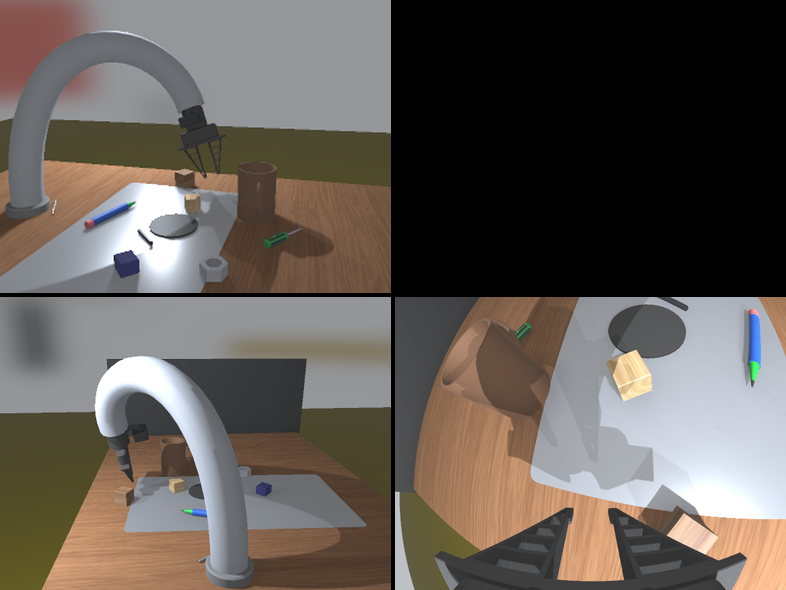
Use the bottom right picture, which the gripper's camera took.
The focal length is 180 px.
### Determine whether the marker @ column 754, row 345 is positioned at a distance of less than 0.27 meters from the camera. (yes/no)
yes

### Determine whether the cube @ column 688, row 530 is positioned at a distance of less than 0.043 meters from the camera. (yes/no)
no

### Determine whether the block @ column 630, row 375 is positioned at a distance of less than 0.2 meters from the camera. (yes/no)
yes

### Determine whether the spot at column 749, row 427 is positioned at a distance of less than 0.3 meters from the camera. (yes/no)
yes

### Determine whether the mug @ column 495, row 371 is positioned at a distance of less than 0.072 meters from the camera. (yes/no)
no

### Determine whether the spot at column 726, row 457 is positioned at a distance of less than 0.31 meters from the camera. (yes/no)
yes

